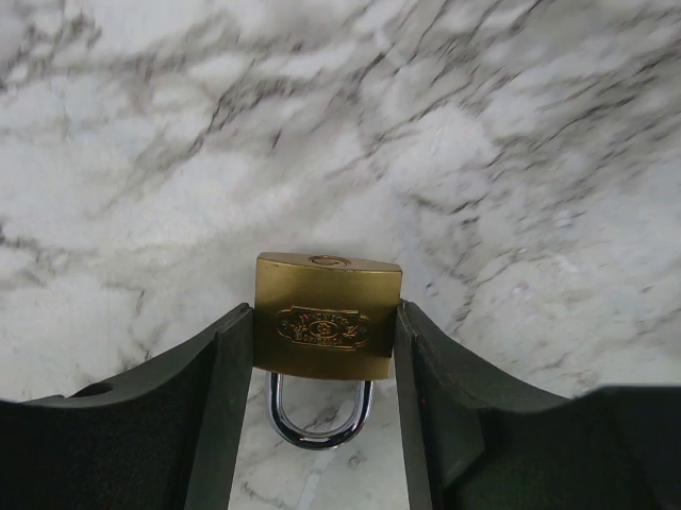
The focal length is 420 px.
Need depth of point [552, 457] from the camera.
49 millimeters
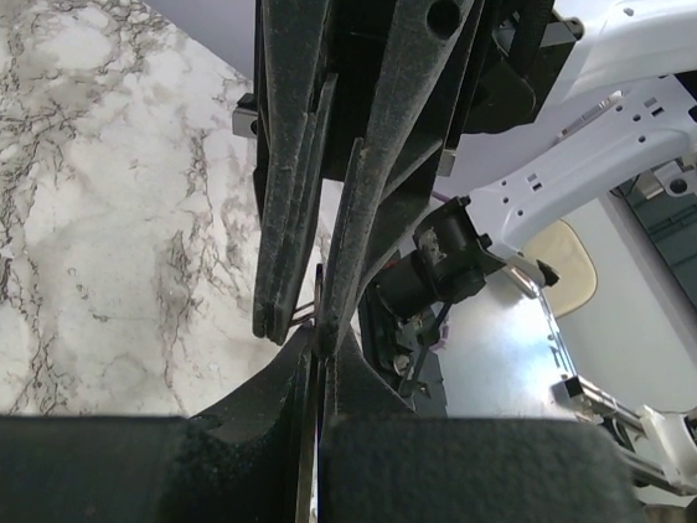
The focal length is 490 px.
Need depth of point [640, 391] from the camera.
2061 millimeters
